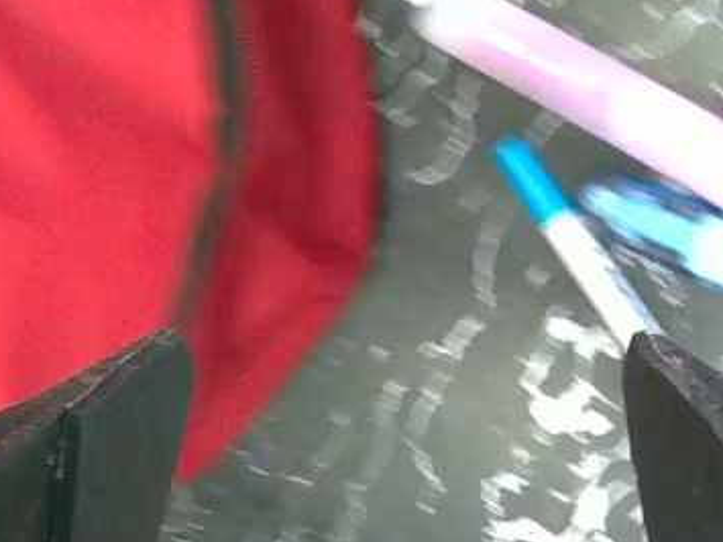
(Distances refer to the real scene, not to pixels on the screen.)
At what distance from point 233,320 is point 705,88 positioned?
16.2cm

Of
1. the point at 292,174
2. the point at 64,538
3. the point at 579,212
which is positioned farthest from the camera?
the point at 579,212

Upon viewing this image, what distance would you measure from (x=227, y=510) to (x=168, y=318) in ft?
0.433

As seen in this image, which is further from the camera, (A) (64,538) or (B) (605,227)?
(B) (605,227)

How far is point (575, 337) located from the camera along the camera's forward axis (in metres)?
0.294

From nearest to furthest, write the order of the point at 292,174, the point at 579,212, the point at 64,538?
the point at 64,538, the point at 292,174, the point at 579,212

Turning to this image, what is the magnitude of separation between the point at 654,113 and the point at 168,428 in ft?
0.593

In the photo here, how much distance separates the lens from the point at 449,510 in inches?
12.54

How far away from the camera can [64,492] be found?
10.6cm

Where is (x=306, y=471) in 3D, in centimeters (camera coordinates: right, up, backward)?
(-1.9, -7.4, -33.4)

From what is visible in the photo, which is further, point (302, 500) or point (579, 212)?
point (302, 500)

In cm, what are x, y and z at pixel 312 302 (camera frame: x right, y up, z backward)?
(-1.4, -1.0, -27.7)

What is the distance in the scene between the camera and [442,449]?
1.036ft

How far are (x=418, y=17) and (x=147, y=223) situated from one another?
4.56 inches

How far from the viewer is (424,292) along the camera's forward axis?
0.309 metres

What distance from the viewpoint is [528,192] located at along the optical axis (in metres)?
0.283

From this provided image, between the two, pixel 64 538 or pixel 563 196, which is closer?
pixel 64 538

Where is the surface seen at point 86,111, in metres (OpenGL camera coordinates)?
(-0.075, 0.044, -0.249)

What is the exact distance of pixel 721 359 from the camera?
280mm

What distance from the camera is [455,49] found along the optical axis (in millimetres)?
282

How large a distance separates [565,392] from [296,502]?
0.364 feet

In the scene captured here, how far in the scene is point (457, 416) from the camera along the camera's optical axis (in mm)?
312

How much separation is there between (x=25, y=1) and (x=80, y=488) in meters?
0.171
